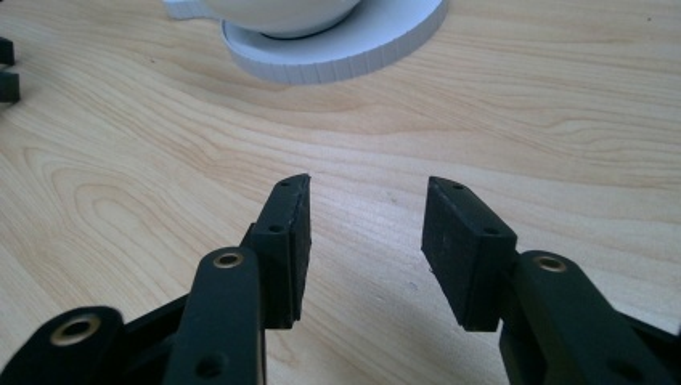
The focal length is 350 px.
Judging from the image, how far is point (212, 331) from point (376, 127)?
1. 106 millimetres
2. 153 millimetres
2

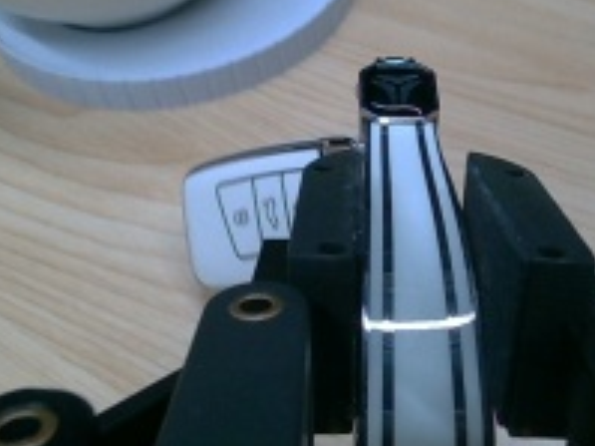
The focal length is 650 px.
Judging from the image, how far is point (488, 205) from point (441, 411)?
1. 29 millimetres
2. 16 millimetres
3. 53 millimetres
1

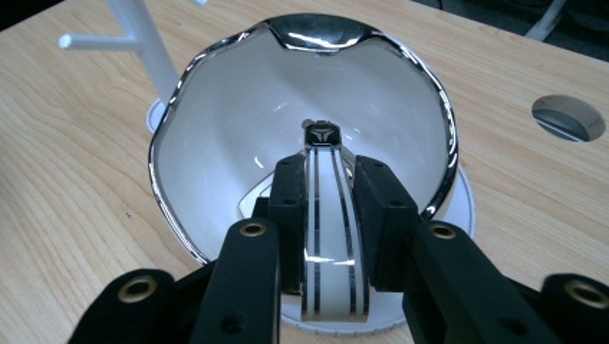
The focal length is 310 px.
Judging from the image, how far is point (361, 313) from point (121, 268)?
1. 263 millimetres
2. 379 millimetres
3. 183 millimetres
3

